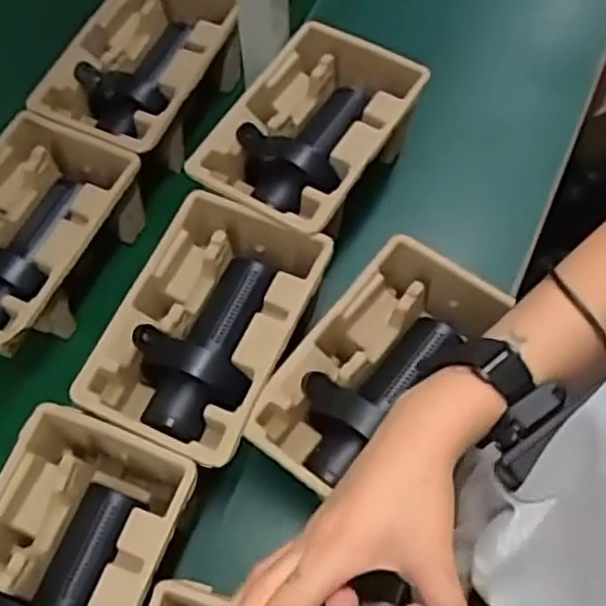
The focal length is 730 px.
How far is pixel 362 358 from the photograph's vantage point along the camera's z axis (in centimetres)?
60.5

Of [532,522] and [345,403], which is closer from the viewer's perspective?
[532,522]

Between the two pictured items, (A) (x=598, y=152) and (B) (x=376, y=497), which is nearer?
(B) (x=376, y=497)

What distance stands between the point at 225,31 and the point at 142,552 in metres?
0.507

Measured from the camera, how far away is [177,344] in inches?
23.41

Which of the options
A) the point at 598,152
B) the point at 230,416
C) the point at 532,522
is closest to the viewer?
the point at 532,522

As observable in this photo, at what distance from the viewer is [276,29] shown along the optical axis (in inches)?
29.66

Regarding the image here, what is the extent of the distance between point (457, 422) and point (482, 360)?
0.038m

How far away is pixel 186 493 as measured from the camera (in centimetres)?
54.3

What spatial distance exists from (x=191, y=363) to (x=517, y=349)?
0.272 meters

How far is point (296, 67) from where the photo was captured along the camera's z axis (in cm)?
75.2

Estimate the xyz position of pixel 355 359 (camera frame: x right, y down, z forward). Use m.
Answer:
(0.043, 0.047, 0.602)

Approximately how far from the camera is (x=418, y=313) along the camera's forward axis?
63.1 centimetres

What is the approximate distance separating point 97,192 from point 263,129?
0.169m

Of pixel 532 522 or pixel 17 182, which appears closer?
pixel 532 522

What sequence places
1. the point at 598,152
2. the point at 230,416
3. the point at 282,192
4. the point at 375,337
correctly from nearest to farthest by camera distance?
the point at 230,416 < the point at 375,337 < the point at 282,192 < the point at 598,152

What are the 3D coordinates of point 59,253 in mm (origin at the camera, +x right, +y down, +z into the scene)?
(-221, -45, 648)

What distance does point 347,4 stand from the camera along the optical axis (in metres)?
1.349

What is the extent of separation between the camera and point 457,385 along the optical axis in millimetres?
405

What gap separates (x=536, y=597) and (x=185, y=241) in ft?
1.375

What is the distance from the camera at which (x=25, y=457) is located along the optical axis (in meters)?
0.560

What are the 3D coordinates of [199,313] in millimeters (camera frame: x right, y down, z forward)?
(-92, 9, 637)

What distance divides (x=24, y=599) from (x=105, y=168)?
16.03 inches
